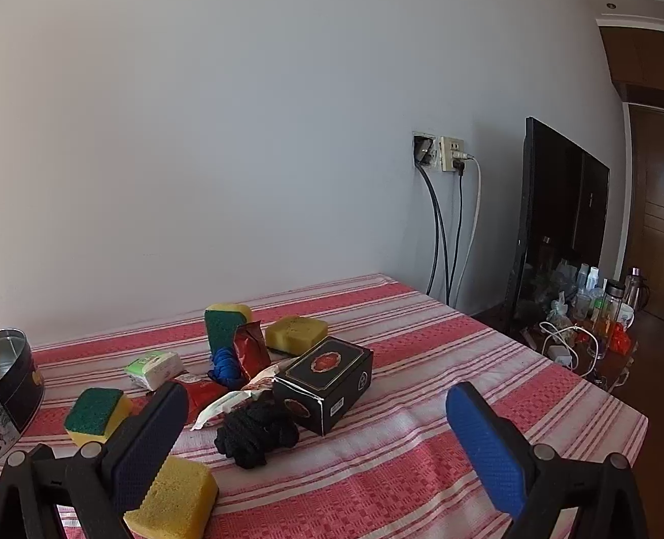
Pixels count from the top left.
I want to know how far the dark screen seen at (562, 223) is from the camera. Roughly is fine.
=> 0.72 metres
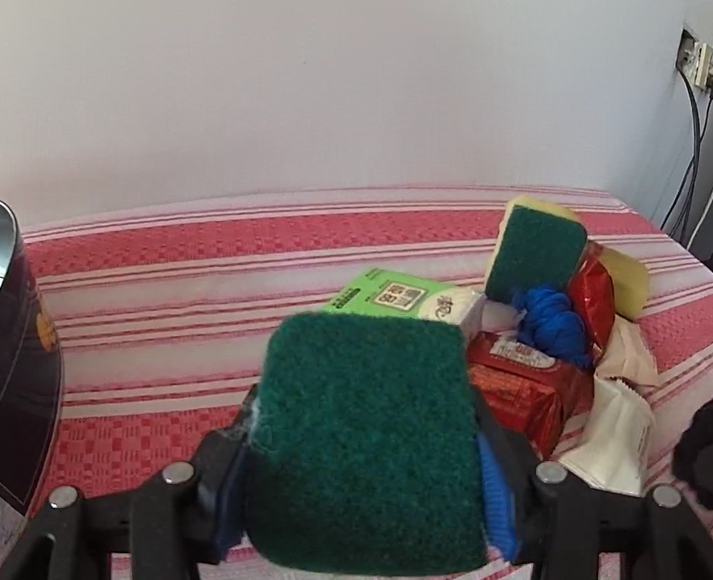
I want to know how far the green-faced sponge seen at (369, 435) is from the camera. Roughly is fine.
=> 0.08 metres
